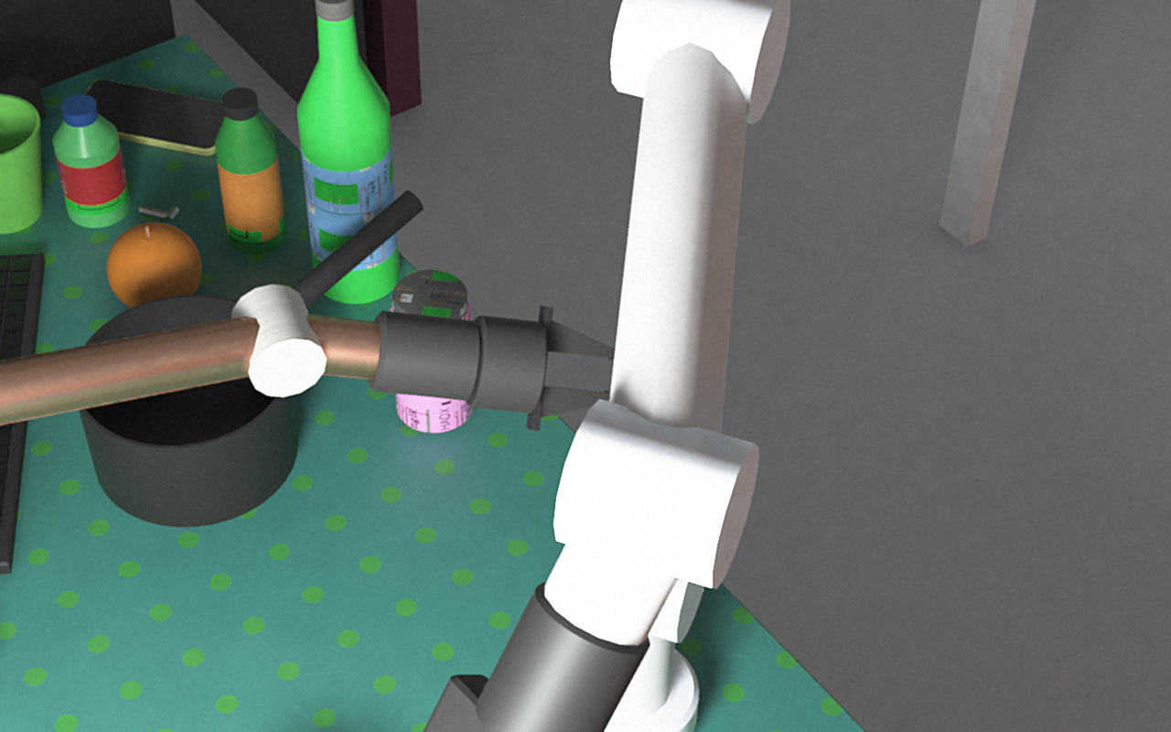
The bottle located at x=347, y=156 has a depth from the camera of one hundred sixty-eight centimetres.
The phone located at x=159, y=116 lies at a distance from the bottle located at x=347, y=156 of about thirty-six centimetres.
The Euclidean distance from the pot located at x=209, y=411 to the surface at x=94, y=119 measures thirty centimetres.
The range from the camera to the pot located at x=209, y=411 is one hundred seventy centimetres.
